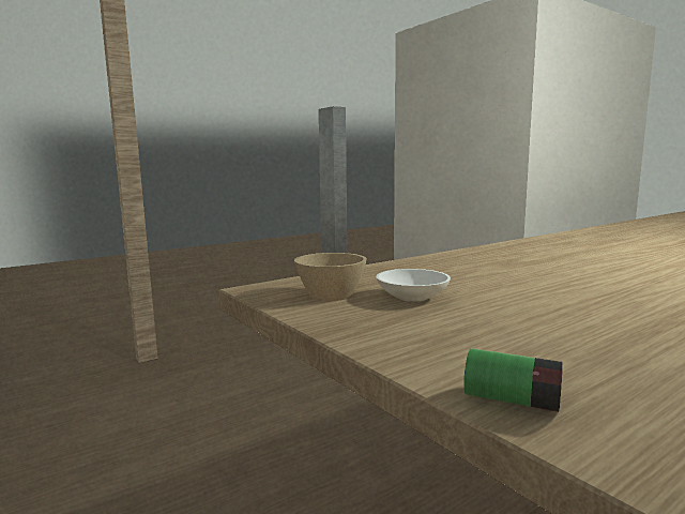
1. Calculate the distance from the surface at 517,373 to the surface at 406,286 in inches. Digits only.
9.4
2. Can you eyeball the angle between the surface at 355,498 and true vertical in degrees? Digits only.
90
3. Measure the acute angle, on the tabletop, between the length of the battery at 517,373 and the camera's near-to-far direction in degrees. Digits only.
65
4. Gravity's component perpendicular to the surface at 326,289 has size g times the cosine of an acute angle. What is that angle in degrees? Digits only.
65
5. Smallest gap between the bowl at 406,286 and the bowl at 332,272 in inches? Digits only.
0.7
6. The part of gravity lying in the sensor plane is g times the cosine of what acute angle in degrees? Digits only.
11
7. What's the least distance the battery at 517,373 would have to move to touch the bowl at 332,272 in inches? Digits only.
9.2
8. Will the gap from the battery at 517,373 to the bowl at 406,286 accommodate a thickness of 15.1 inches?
no
